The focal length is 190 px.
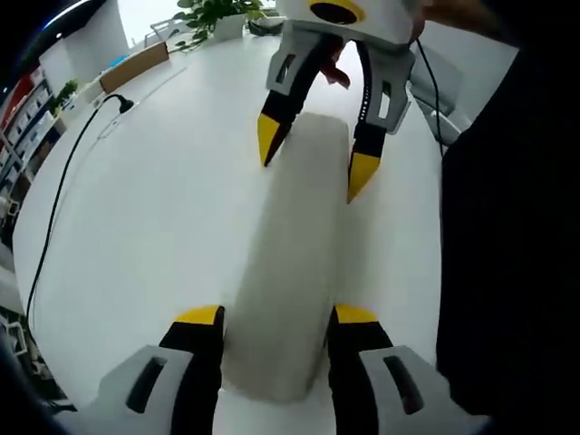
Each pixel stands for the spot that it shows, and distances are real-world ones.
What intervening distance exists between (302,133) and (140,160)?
0.195m

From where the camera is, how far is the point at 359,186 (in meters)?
0.136

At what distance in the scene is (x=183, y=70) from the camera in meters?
0.337

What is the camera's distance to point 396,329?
0.109 meters

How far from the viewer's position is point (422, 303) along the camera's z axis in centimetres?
11.6

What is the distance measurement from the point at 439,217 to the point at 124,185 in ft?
1.154

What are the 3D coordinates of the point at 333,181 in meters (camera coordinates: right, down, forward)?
(0.036, -0.027, 0.134)

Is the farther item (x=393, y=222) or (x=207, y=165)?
(x=207, y=165)

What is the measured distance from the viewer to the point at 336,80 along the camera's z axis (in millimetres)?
127

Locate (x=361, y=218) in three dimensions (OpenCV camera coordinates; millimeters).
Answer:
(64, 0, 150)

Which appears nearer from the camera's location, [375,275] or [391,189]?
[375,275]

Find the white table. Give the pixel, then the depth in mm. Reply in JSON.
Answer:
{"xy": [154, 208], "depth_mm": 151}

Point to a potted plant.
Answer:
(213,11)

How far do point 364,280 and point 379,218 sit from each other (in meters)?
0.055

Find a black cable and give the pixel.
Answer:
(62, 181)

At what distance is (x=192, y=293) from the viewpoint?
121mm

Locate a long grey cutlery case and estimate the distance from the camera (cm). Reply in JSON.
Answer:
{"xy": [294, 263], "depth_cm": 10.8}

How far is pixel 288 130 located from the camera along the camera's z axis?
0.153m

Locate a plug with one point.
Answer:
(126, 106)

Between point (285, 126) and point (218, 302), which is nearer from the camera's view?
point (218, 302)

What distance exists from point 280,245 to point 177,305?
91 millimetres

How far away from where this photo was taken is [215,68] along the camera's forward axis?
314mm
